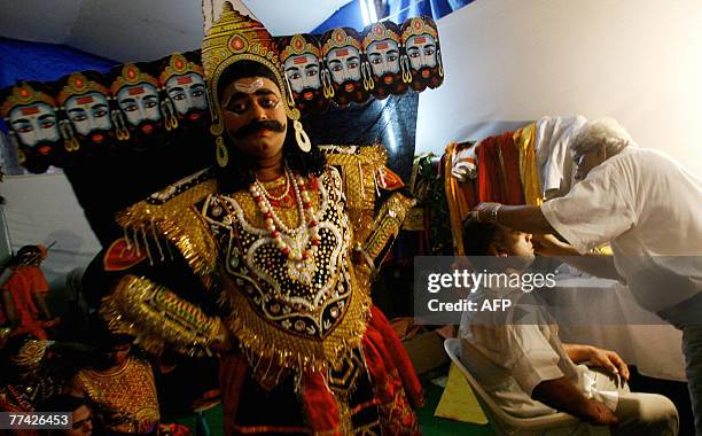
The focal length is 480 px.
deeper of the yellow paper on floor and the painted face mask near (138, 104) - the yellow paper on floor
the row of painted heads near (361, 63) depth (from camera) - 141 cm
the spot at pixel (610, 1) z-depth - 121 cm
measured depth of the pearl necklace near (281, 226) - 110 cm
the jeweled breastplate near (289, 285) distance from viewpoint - 109 cm
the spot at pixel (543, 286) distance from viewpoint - 125 cm
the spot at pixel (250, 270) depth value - 109 cm
